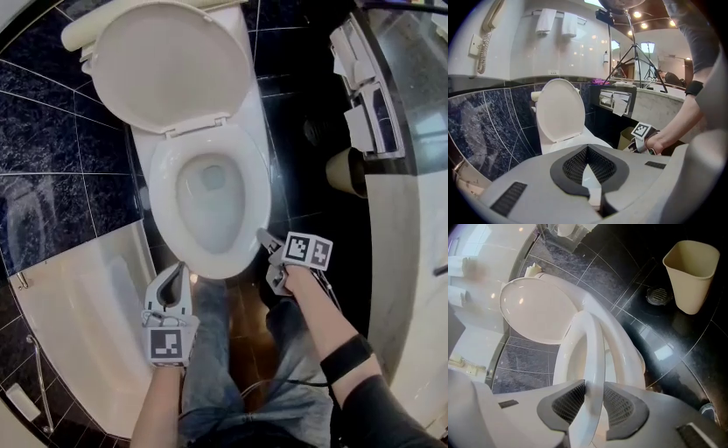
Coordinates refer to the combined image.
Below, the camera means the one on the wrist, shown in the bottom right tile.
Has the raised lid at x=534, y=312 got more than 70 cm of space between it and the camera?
no
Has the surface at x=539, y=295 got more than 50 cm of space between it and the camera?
no
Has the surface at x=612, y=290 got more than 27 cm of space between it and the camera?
yes
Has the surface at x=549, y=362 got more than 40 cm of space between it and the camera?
yes
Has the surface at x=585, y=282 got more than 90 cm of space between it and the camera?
no
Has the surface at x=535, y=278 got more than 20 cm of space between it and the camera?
yes
